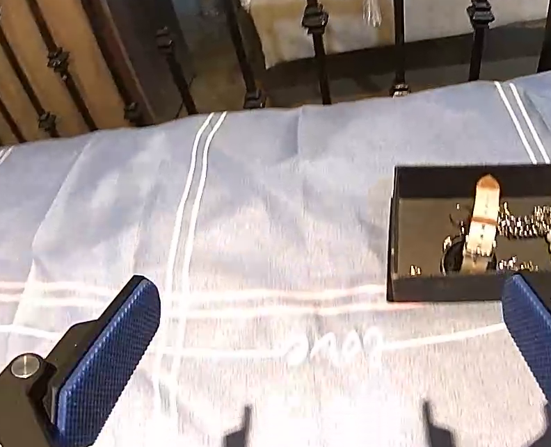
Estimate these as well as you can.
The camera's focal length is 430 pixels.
Input: Which lies at a shorter distance from the camera: the tray seen at (449, 288) or the spot at pixel (270, 241)?
Output: the tray seen at (449, 288)
Input: Which lies at a shorter distance from the camera: the spot at pixel (378, 28) or the spot at pixel (503, 341)?
Output: the spot at pixel (503, 341)
Input: Which lies at a shorter distance from the camera: the spot at pixel (126, 224) or the spot at pixel (430, 177)?
Output: the spot at pixel (430, 177)
